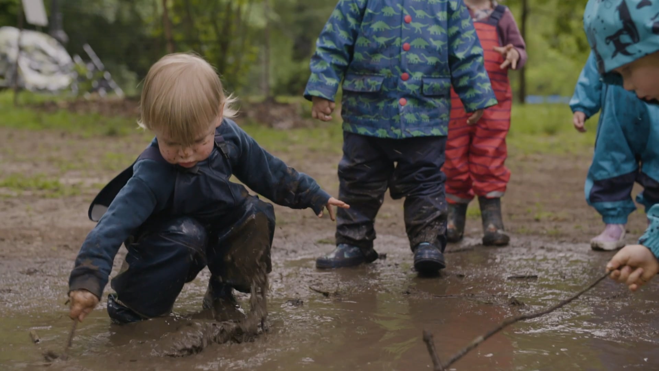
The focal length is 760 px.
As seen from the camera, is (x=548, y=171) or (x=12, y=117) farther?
(x=12, y=117)

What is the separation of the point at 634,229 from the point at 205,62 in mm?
3114

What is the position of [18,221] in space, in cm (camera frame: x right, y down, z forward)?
(-203, 23, 496)

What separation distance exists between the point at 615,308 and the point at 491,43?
7.24 ft

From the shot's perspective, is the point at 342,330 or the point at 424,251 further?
the point at 424,251

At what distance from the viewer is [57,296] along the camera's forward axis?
3.28m

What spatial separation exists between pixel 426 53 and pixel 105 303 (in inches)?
76.9

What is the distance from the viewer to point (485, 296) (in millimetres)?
3270

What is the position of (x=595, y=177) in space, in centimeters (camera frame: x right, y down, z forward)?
(152, -4, 434)

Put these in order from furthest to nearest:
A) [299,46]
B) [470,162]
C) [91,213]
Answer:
[299,46]
[470,162]
[91,213]

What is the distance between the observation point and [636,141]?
412 centimetres

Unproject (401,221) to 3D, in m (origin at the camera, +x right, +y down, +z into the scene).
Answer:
(0.51, 0.25, 5.32)

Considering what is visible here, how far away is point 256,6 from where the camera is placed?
78.8 ft

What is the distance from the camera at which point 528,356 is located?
8.09ft

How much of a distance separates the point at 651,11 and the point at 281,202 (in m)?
1.60

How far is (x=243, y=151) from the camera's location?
9.98 feet

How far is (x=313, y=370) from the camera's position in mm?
2334

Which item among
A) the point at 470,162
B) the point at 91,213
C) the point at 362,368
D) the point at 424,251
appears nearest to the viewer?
the point at 362,368

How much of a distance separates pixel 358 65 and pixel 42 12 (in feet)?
43.3

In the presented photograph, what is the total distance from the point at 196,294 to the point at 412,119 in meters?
1.36

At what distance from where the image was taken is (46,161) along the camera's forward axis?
299 inches

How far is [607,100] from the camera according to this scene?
4180 mm

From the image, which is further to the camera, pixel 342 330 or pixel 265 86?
pixel 265 86
